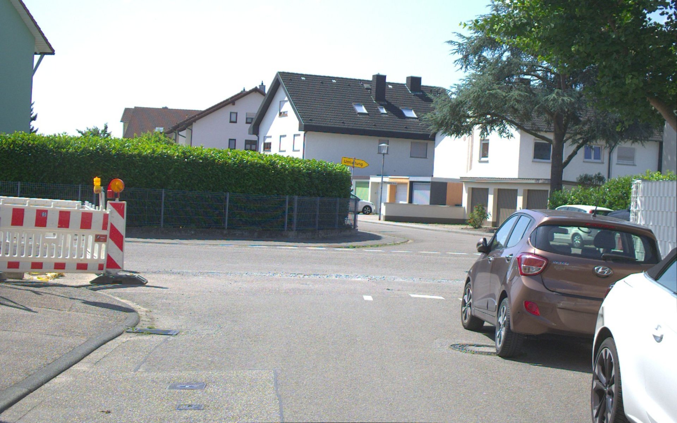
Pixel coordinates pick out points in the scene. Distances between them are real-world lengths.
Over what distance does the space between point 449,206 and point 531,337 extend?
57394 millimetres

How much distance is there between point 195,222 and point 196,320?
778 inches

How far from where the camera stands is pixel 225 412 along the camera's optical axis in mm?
8467

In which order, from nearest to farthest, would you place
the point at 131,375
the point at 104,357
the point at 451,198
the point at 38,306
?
the point at 131,375 → the point at 104,357 → the point at 38,306 → the point at 451,198

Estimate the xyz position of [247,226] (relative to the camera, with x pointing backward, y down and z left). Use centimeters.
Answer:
(-3540, 55, 260)

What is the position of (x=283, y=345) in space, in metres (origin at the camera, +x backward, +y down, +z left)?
(-12.10, 1.37, 0.53)

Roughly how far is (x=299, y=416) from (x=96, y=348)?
3718 mm

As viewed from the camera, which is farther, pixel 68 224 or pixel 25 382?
pixel 68 224

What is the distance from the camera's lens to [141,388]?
9.33m

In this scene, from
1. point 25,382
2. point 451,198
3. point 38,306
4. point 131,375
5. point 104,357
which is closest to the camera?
point 25,382

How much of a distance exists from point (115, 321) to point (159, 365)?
9.90 feet

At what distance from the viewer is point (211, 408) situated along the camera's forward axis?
8.47 meters

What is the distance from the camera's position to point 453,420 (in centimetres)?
833

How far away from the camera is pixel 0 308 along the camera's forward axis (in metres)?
13.4

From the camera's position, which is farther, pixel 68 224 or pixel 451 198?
pixel 451 198

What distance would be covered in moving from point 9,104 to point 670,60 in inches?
1281

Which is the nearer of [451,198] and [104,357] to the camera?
[104,357]

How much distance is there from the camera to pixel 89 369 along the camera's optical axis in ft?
33.8

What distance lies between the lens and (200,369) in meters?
10.4

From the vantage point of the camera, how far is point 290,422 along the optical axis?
7.96m

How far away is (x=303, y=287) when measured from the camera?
1890 centimetres

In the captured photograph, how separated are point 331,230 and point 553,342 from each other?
2663cm

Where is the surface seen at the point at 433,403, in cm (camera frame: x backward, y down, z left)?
(-889, 143, -72)
